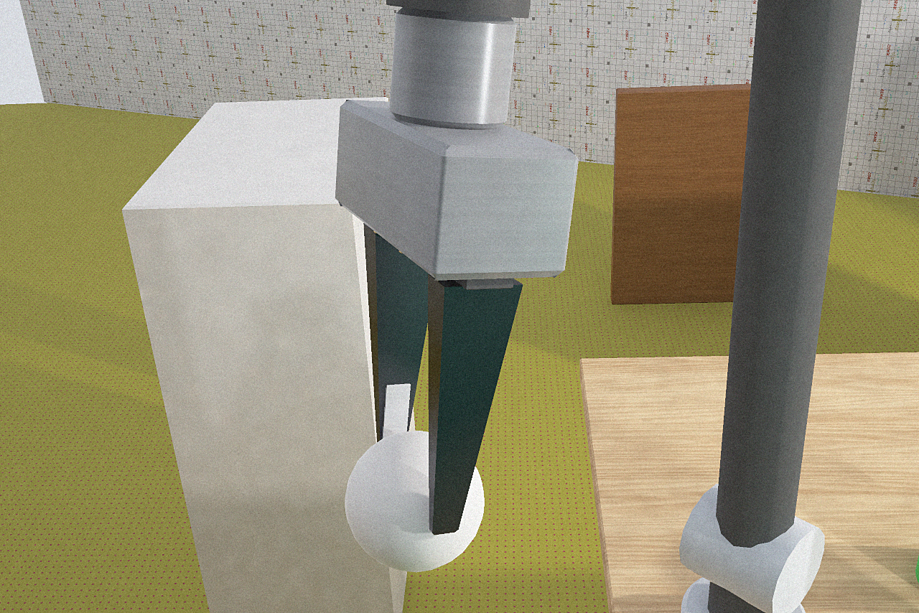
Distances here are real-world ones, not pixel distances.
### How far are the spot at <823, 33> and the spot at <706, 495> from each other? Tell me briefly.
Straight line: 0.38 metres.

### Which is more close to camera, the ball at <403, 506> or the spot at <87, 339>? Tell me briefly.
That's the ball at <403, 506>.

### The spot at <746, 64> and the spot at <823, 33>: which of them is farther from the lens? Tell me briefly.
It's the spot at <746, 64>.

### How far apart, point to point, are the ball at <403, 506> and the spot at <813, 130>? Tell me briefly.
Looks like 0.34 metres.

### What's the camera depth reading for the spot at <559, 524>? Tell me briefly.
The camera is 2.12 metres from the spot at <559, 524>.

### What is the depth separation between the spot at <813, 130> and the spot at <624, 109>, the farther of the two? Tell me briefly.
by 2.09 metres

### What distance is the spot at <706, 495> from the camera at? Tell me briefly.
Roughly 0.81 metres from the viewpoint.

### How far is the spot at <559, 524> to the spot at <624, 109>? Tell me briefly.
About 1.16 metres, straight-line.

